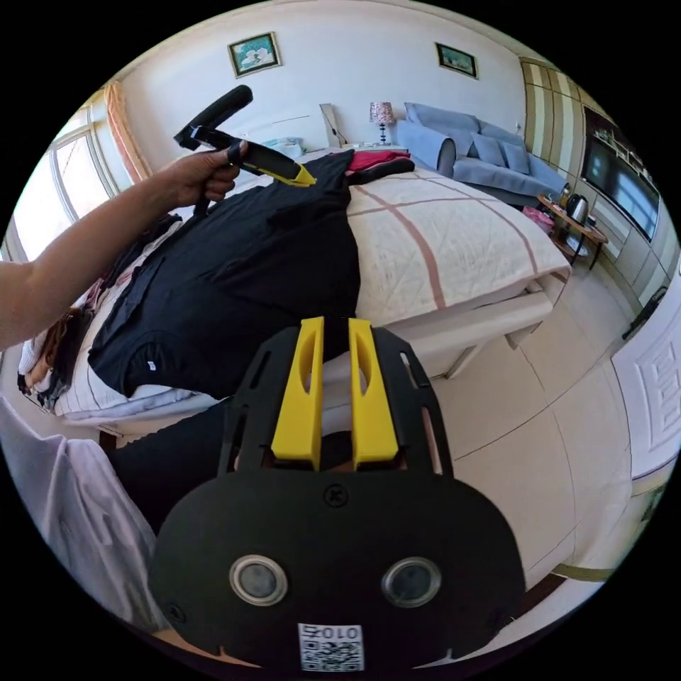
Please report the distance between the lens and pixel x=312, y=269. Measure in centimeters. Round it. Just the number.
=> 18
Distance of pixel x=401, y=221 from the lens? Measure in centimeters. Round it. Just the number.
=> 20
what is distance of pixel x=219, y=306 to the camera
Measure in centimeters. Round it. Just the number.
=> 19
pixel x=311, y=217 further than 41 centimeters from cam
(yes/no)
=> No.
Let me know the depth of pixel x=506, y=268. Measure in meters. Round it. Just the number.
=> 0.18
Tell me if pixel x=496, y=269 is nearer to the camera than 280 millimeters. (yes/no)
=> Yes.
